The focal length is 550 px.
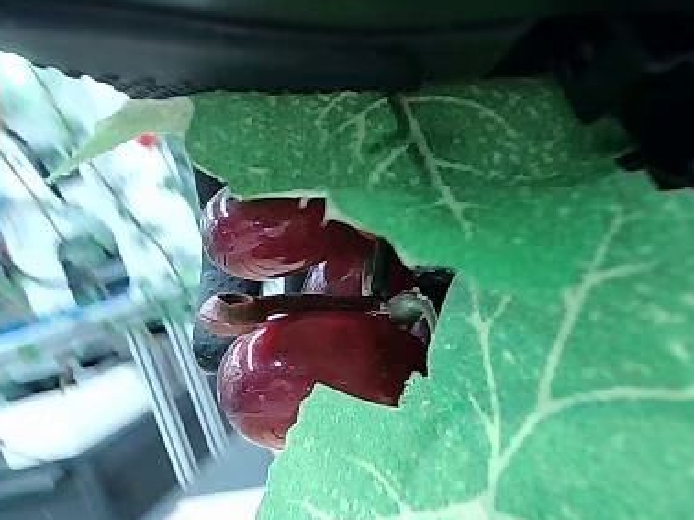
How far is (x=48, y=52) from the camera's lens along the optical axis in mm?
65

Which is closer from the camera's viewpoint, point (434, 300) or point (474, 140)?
point (474, 140)

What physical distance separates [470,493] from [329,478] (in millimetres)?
24

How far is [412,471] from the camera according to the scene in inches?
2.43

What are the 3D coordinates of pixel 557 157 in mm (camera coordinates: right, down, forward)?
(23, -11, 63)

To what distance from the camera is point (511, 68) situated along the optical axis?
0.064m

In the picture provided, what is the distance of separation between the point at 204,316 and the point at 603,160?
7.6cm

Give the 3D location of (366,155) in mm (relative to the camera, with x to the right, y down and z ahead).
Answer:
(2, -13, 69)

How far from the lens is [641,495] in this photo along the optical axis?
45 mm

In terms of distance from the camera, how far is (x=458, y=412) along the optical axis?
5.9cm

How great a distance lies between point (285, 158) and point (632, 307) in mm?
43

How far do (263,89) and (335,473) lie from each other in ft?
0.163

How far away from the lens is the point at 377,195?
67mm

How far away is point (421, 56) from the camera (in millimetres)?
64

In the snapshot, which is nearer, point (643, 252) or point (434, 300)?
point (643, 252)

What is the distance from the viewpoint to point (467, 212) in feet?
0.205
